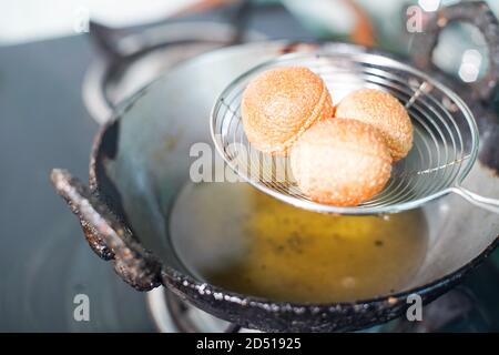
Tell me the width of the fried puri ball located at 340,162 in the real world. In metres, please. 0.04 m
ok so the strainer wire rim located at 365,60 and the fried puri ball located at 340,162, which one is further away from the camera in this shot the strainer wire rim
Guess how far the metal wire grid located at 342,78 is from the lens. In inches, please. 18 in
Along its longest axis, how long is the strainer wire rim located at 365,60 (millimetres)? 145 mm
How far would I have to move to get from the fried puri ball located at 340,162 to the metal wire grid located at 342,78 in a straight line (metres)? 0.11 m
